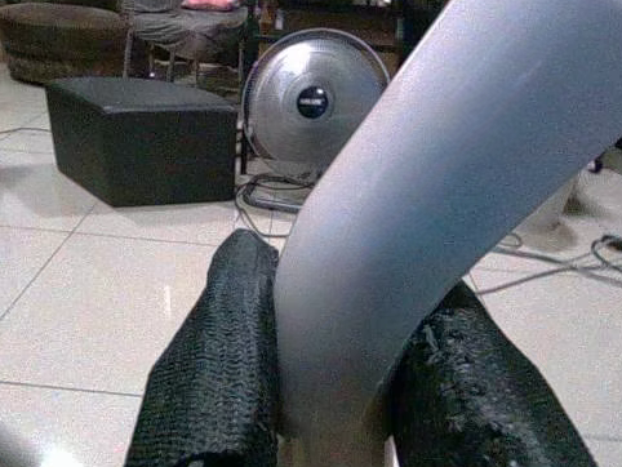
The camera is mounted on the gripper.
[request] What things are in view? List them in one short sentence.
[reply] There is a fan, a black box-shaped seat, a covered chair, a brown padded seat, some cables, and a smooth grey curved object between two black gripper fingers.
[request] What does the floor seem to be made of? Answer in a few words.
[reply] Glossy, pale tiles
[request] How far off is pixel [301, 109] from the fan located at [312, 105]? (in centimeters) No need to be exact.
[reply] 3cm
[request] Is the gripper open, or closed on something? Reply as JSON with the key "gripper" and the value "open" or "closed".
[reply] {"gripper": "closed"}
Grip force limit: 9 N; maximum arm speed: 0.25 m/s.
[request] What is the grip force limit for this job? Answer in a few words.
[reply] 9 N
